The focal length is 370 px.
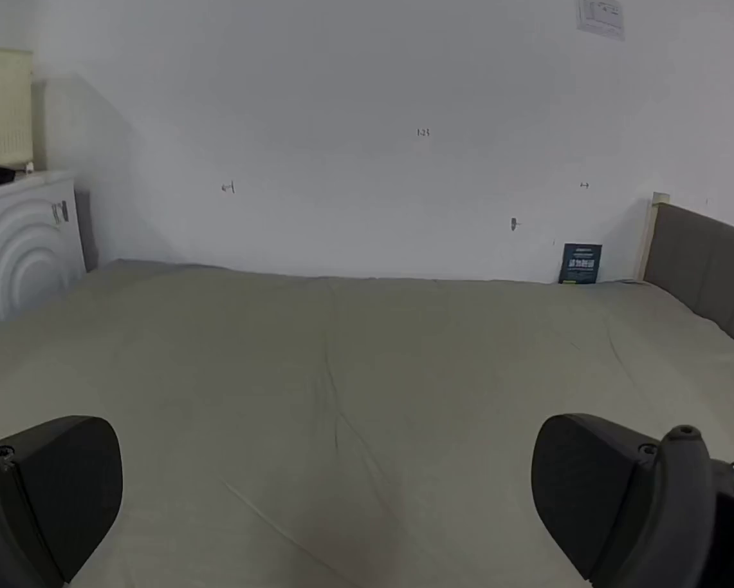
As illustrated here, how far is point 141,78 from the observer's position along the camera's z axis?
971 millimetres

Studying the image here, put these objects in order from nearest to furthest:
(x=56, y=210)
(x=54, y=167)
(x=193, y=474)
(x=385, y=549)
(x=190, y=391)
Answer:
(x=385, y=549) → (x=193, y=474) → (x=190, y=391) → (x=56, y=210) → (x=54, y=167)

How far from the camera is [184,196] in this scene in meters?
1.151

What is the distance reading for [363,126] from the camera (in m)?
1.067

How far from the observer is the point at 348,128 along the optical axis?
1069mm

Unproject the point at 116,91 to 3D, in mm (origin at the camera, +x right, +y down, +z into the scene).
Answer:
(-922, -724, 985)

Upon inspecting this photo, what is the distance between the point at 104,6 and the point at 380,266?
148.3 cm

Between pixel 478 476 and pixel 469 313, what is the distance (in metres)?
0.530

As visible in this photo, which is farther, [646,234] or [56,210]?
[646,234]

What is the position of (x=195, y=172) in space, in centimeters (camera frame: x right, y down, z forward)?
(-59.1, -40.9, 112.0)

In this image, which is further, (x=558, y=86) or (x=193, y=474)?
(x=558, y=86)

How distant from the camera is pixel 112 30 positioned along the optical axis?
881mm

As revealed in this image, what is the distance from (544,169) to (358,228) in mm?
677

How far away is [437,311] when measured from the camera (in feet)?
3.130

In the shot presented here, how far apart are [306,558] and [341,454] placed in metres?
0.175

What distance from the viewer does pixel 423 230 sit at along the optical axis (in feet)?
3.943

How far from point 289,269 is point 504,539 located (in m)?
1.057

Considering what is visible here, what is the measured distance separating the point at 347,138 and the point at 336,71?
0.725ft

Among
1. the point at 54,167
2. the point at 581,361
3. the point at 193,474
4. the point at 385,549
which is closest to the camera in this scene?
the point at 385,549

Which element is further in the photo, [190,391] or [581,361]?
[581,361]

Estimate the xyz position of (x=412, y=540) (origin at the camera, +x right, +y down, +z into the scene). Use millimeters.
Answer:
(61, 301, 386)

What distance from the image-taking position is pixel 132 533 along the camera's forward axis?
1.071 feet

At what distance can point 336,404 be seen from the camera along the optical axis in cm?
61.1
